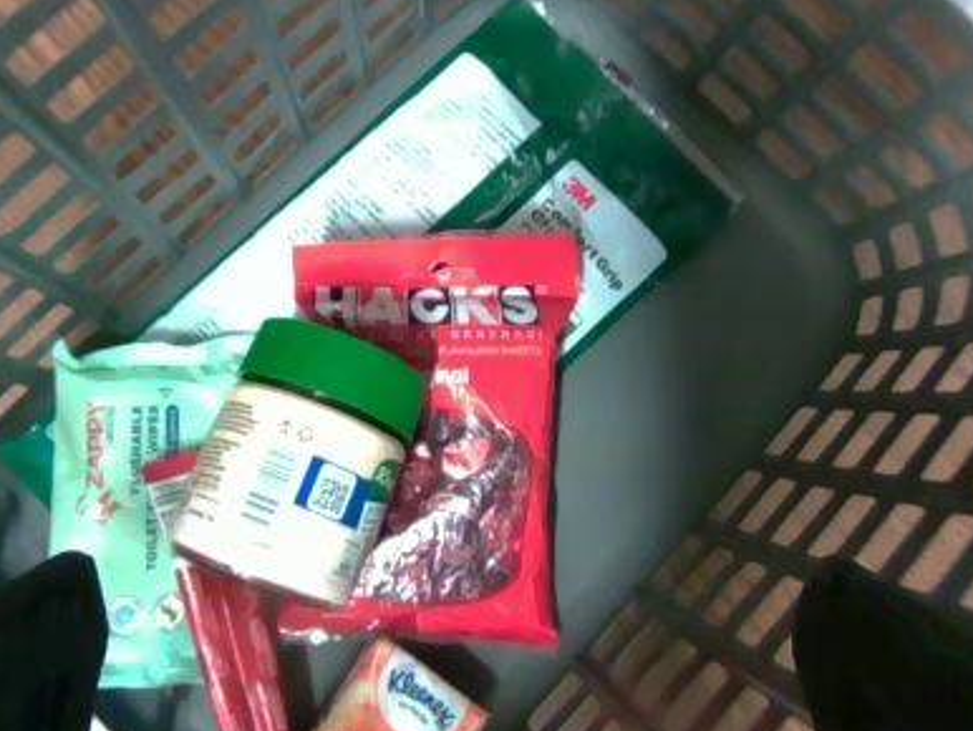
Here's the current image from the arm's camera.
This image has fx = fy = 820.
The side of the gripper that the pale green pouch at [144, 389] is on is the left.
From the end effector fingertips to the grey basket at [3, 69] it is 7 inches.
The lateral and vertical move bringing the gripper in line with the small orange packet at [402, 722] is 1 inch to the left and 8 inches down.
The remaining forward travel before the fingers are even with the small orange packet at [402, 722] is 5 inches.
